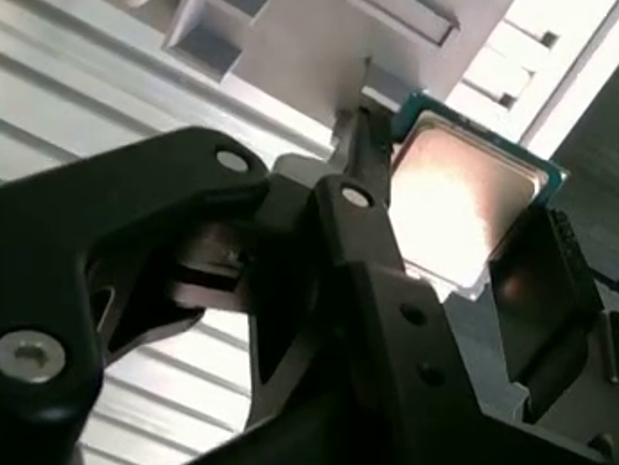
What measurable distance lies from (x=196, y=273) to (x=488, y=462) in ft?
0.18

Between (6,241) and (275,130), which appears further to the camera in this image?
(275,130)

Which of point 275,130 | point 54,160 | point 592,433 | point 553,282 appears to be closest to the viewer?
point 592,433

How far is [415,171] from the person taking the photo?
0.14 meters

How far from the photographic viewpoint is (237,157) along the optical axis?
112mm

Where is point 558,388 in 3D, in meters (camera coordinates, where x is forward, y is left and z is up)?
(0.118, -0.043, -0.027)

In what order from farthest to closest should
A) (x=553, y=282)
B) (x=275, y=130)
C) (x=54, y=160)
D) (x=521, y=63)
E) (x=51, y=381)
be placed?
(x=54, y=160), (x=275, y=130), (x=521, y=63), (x=553, y=282), (x=51, y=381)

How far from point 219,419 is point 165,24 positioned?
0.967 ft

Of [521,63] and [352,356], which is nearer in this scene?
[352,356]

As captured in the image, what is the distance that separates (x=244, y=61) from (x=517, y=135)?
15.8 cm

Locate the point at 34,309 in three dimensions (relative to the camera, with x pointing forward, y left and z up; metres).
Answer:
(0.073, 0.027, -0.008)

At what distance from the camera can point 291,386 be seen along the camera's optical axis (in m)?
0.10

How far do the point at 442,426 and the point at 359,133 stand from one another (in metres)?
0.07

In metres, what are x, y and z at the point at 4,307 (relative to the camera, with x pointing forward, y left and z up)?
(0.072, 0.029, -0.007)

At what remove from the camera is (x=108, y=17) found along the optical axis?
1.303 feet

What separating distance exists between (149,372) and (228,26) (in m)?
0.27

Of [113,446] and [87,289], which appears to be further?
[113,446]

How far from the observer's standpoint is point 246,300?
11.3 centimetres

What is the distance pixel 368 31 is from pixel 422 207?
247mm

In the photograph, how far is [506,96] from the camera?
15.44 inches

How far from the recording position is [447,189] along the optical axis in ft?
0.48

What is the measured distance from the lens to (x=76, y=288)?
0.255ft

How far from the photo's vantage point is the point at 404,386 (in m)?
0.07
